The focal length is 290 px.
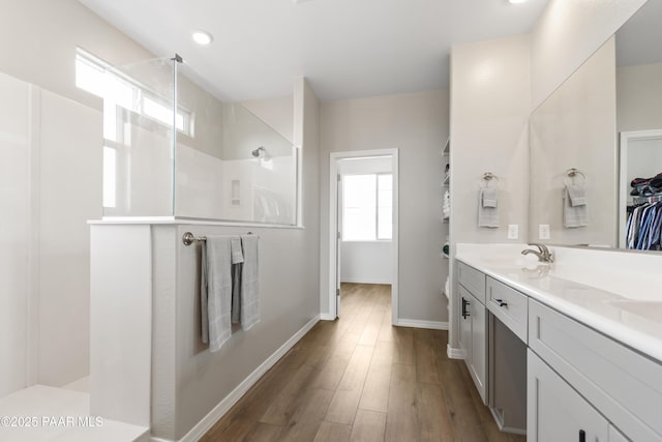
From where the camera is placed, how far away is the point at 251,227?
2.06 m

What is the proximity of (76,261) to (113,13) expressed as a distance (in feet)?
6.22

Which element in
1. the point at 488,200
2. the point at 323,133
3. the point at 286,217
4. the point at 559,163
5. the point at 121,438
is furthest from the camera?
the point at 323,133

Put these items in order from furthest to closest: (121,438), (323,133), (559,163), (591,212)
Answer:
(323,133)
(559,163)
(591,212)
(121,438)

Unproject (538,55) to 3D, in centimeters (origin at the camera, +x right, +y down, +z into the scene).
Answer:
(161, -128, 224)

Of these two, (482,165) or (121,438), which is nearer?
(121,438)

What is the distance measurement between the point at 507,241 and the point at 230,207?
7.32 feet

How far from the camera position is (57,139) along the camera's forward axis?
6.27 ft

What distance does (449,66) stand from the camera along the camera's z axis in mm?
2783

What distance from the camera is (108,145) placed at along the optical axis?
1664mm

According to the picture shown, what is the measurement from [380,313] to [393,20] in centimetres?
321

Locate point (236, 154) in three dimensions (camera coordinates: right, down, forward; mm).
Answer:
(-764, -534, 2326)

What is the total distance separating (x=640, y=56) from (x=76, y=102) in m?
3.21

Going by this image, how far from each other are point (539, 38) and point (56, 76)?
11.5ft

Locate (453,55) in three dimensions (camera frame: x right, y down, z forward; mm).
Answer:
(1076, -1453, 2531)

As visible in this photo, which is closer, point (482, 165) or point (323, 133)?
point (482, 165)

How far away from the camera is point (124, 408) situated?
141cm

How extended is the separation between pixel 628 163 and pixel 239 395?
2405 millimetres

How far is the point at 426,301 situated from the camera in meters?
3.28

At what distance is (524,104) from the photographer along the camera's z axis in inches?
93.9

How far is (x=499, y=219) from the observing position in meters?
2.40

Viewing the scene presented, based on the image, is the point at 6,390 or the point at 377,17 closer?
the point at 6,390

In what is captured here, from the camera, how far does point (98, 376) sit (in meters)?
1.45
